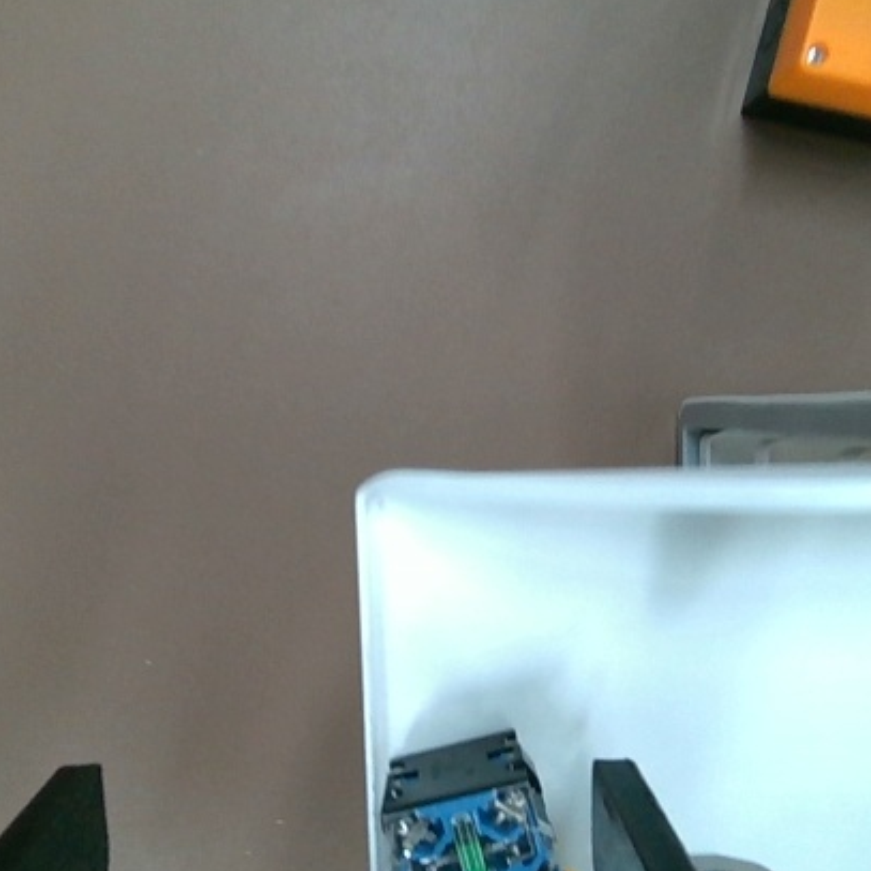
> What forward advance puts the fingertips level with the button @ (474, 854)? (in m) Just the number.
0.006
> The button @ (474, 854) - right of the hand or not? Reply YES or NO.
YES.
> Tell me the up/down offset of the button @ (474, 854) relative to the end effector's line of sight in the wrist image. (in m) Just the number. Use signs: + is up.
-0.021
